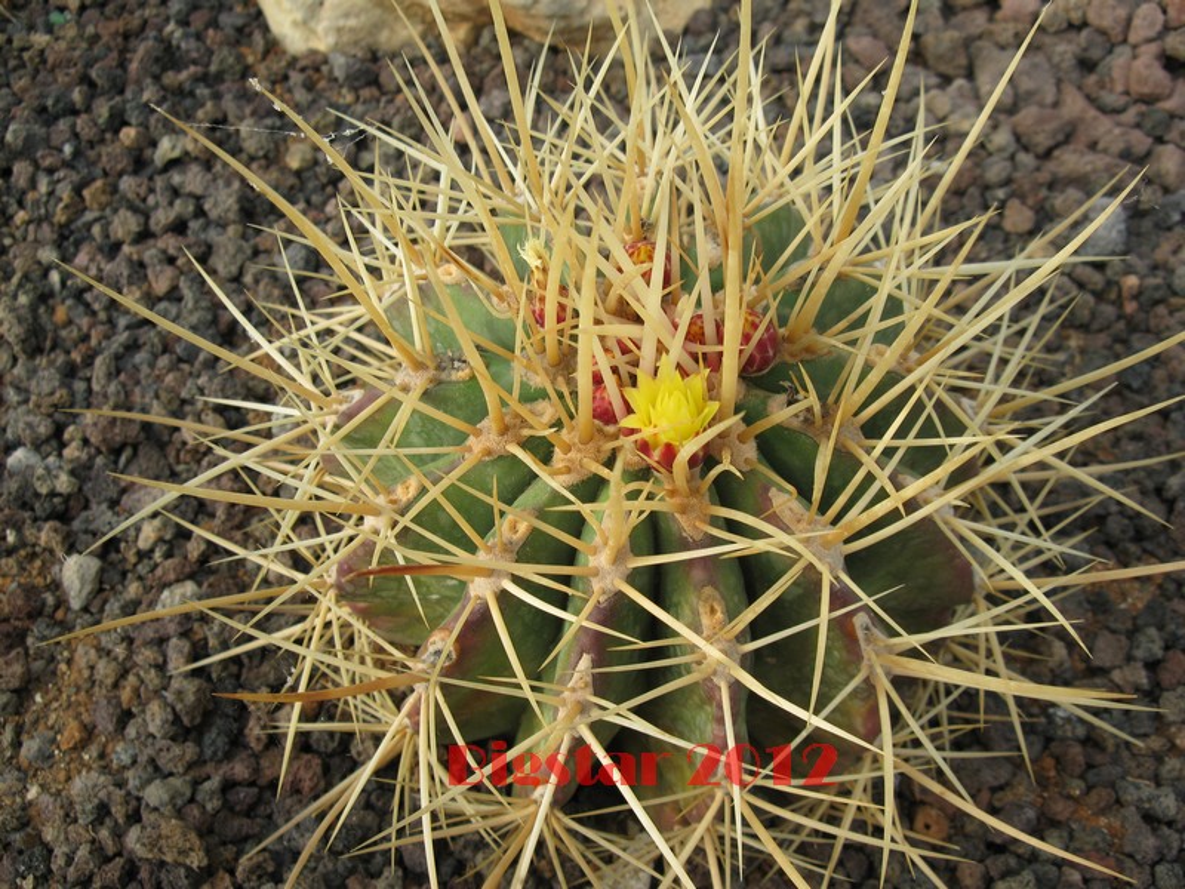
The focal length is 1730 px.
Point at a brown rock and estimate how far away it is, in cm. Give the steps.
Position in the image: (165, 842)
Opposite edges: (128, 833), (205, 852)
Apparent size = √((205 − 128)² + (852 − 833)²) = 79 px
True size ≈ 3.1 cm
Depth = focal length × true size / apparent size = 1730 × 3.1 / 79 = 67.9 cm
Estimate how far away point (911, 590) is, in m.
0.60
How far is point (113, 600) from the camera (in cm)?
74.8
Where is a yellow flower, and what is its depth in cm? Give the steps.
Position in the image: (668, 414)
Opposite edges: (655, 463), (680, 375)
Apparent size = √((680 − 655)² + (463 − 375)²) = 91 px
True size ≈ 2.7 cm
Depth = focal length × true size / apparent size = 1730 × 2.7 / 91 = 51.3 cm
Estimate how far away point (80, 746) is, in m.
0.71
